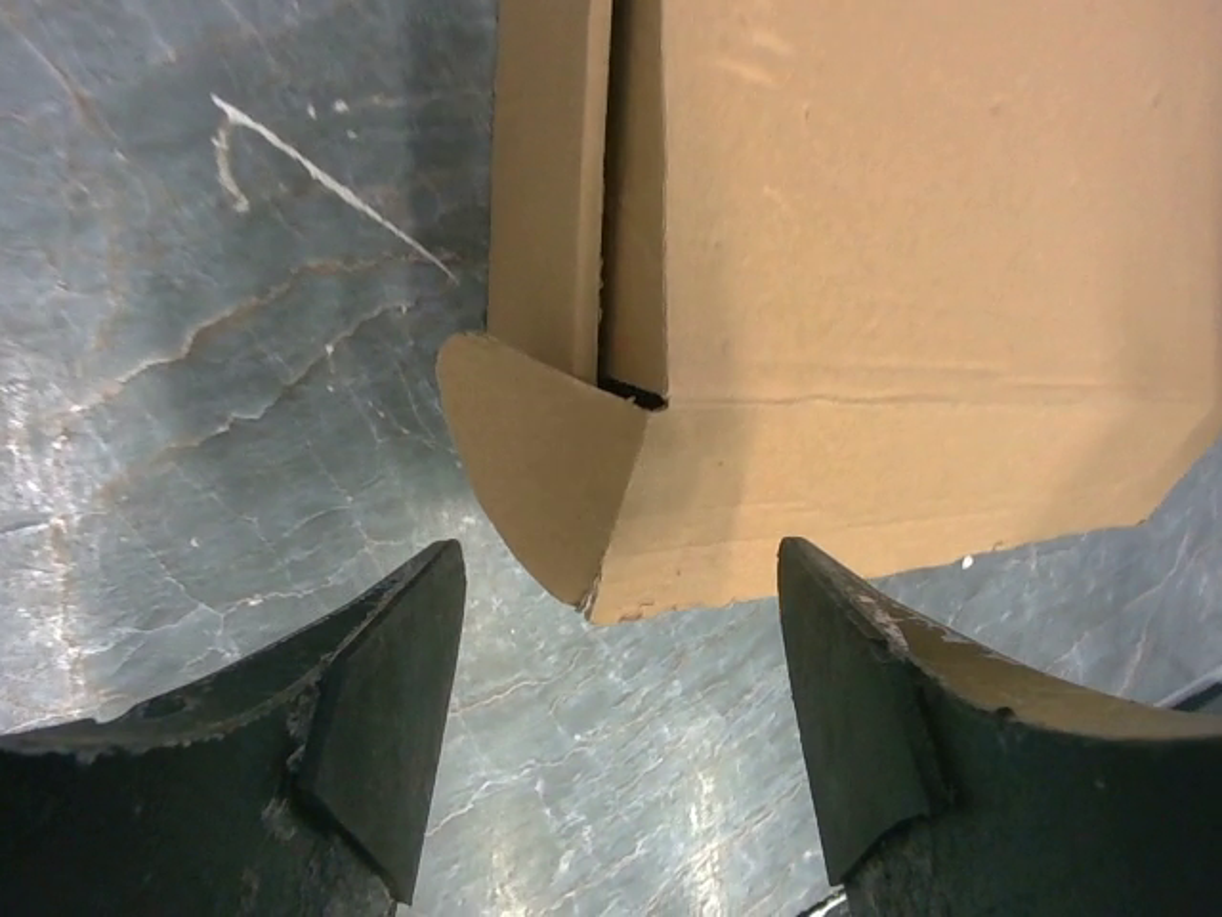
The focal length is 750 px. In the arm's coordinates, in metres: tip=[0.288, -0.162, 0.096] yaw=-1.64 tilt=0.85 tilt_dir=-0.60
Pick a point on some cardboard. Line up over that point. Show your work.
Cardboard: at (909, 239)
Where the gripper would land: (575, 535)
Error right in the image ≈ 0.082 m
Error up in the image ≈ 0.065 m
Image right, in the arm's axes = (cos(yaw), sin(yaw)) = (cos(-1.64), sin(-1.64)) = (-0.069, -0.998)
Image up, in the arm's axes = (-sin(yaw), cos(yaw)) = (0.998, -0.069)
Move = error right · image right + error up · image up = 0.082 · (-0.069, -0.998) + 0.065 · (0.998, -0.069) = (0.059, -0.086) m
Goal = tip + move = (0.288, -0.162) + (0.059, -0.086) = (0.347, -0.248) m
Length of the move = √(0.059² + (-0.086)²) = 0.104 m
Lined up before moving (within 0.02 m)? 0.104 ≥ 0.02, so no
